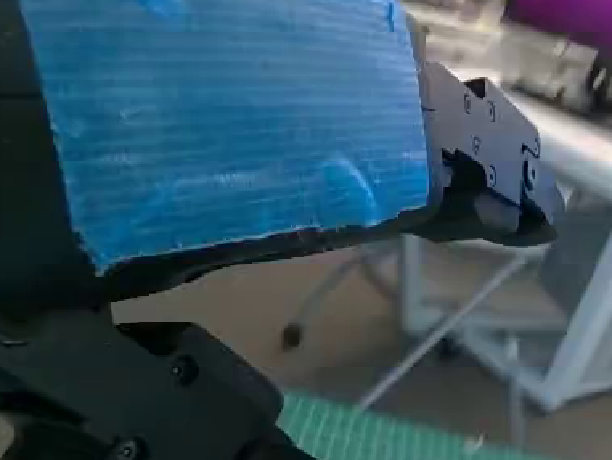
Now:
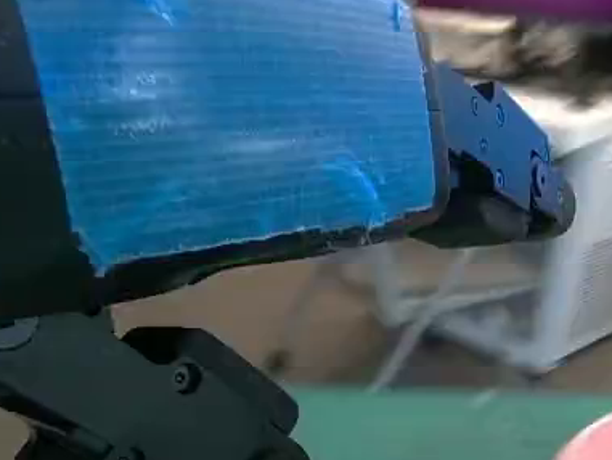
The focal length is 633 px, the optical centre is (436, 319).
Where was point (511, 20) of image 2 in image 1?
[595, 53]
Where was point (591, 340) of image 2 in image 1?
[603, 387]
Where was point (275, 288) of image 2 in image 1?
[305, 264]
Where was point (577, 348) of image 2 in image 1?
[586, 392]
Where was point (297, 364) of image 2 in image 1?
[306, 345]
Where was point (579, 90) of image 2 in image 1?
out of view
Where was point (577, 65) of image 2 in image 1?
out of view
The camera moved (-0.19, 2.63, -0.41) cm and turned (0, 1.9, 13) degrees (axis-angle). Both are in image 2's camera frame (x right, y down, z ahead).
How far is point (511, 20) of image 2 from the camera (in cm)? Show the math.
Match in image 1: (595, 53)
Lens distortion: small
Corrected for the turn = (595, 53) rotated by (0, -1.9, -13) degrees = (510, 28)
Disparity in y = 28 - 20 = 8 px, too small to triangulate
Depth ≈ 155.7 cm
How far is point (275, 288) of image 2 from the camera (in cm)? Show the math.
Match in image 1: (305, 264)
Lens distortion: small
Corrected for the turn = (305, 264) rotated by (0, -1.9, -13) degrees = (274, 297)
Disparity in y = 297 - 288 = 9 px, too small to triangulate
Depth ≈ 193.5 cm
